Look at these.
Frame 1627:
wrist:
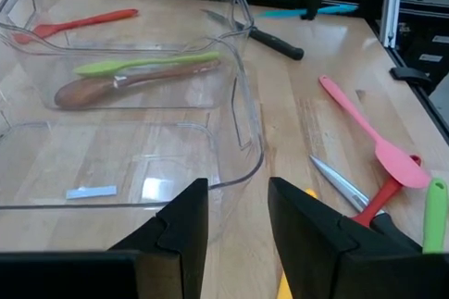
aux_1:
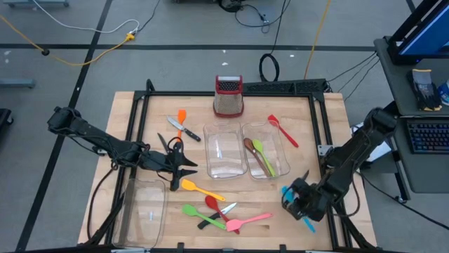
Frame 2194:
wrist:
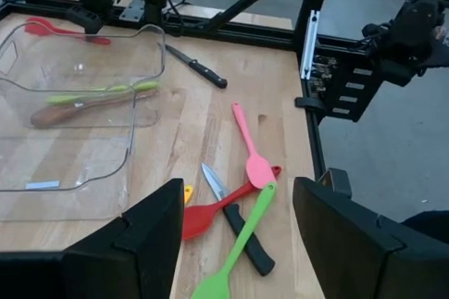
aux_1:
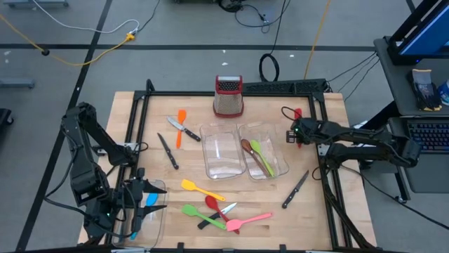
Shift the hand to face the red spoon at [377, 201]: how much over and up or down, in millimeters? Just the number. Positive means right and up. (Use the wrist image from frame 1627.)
(+150, -100)

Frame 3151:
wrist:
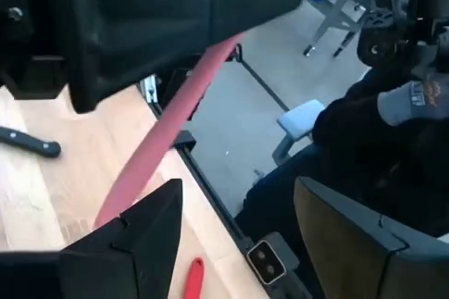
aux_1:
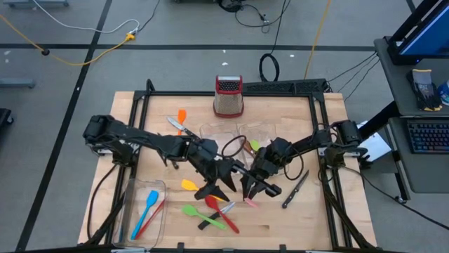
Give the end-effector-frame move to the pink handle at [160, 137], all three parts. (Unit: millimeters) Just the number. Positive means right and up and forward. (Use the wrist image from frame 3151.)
(-29, +15, +11)

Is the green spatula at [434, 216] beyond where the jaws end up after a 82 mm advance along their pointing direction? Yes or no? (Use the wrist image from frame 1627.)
yes

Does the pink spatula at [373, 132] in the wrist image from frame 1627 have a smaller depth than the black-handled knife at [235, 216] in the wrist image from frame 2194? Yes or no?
yes

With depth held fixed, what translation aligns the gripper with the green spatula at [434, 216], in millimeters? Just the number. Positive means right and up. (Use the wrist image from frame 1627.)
(+182, -96)

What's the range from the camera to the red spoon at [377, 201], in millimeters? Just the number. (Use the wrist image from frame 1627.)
282

